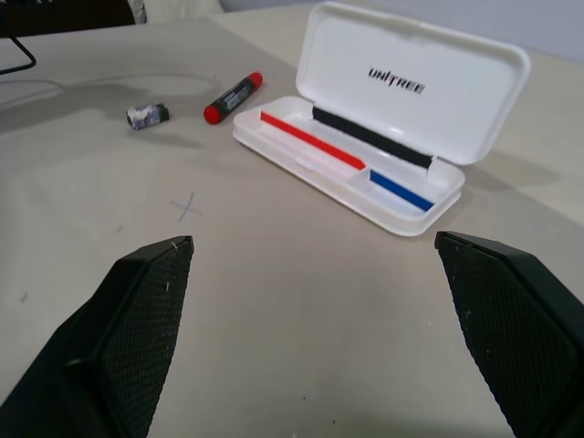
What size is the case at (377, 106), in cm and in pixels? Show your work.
Real span ≈ 16.3 cm
Endpoints: (326, 193), (428, 23)
Span in the image = sqrt((428 - 326)^2 + (193 - 23)^2) = 198 px
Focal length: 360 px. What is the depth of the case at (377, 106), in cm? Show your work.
Distance = focal length * real span / span in the image = 360 * 16.3 / 198 = 29.6 cm
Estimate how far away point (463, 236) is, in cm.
9.4
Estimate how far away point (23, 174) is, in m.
0.298
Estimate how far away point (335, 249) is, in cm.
24.5
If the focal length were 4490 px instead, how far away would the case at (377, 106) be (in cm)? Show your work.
Distance = focal length * real span / span in the image = 4490 * 16.3 / 198 = 369.6 cm
